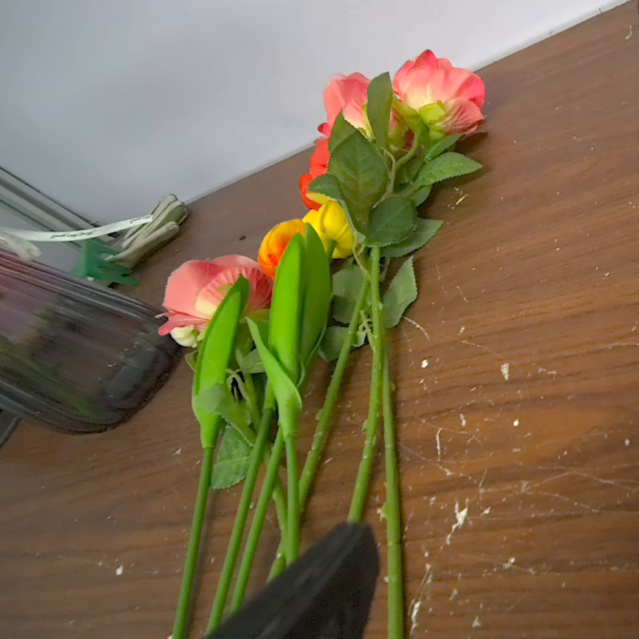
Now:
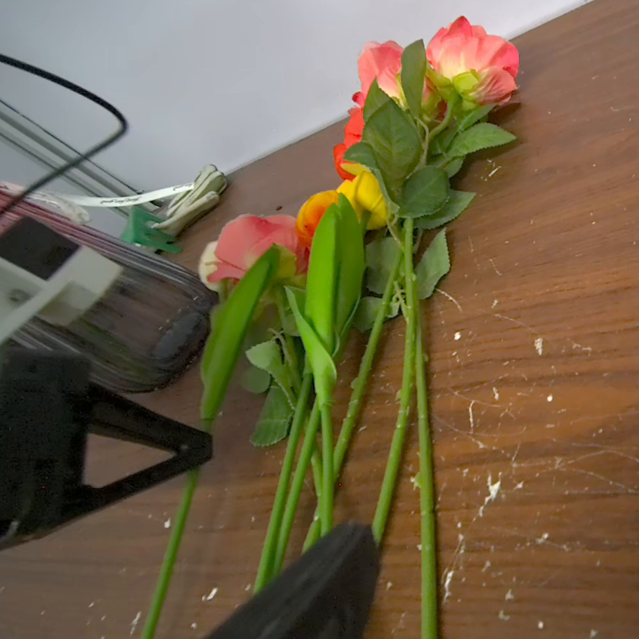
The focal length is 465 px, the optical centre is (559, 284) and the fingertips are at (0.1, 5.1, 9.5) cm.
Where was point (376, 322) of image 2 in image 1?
[342, 352]
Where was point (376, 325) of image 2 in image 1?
[342, 354]
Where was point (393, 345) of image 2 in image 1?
[360, 374]
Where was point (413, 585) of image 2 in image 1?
[379, 618]
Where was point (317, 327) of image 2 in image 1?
[282, 358]
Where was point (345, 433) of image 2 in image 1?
[310, 466]
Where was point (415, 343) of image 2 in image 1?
[382, 372]
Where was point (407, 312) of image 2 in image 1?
[374, 341]
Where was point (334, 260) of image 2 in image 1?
[299, 291]
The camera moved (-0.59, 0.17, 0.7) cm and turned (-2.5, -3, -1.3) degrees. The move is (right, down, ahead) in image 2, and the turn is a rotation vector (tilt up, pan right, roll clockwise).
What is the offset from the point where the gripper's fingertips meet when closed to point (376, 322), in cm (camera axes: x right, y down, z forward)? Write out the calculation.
Same point in image 1: (342, 352)
Lens distortion: small
Without the rotation = (342, 352) rotated by (2.5, 3, 1.3) degrees = (371, 326)
Shift in x = 371 − 376 = -5 px, too small to triangulate
Estimated depth ≈ 29.9 cm
Right of the camera ≈ -11.9 cm
Down from the camera ≈ 2.3 cm
Offset = (right, down, depth) − fingertips = (-11.9, 2.3, 29.9) − (0.1, 5.1, 9.5) = (-12.0, -2.8, 20.4) cm
Would the fingertips close on that exact spot? no
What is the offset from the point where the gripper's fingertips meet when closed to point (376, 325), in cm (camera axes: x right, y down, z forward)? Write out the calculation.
Same point in image 1: (342, 354)
Lens distortion: small
Without the rotation = (342, 354) rotated by (2.5, 3, 1.3) degrees = (371, 328)
Shift in x = 371 − 376 = -5 px, too small to triangulate
Estimated depth ≈ 29.7 cm
Right of the camera ≈ -11.7 cm
Down from the camera ≈ 2.4 cm
Offset = (right, down, depth) − fingertips = (-11.7, 2.4, 29.7) − (0.1, 5.1, 9.5) = (-11.8, -2.7, 20.2) cm
Would the fingertips close on that exact spot? no
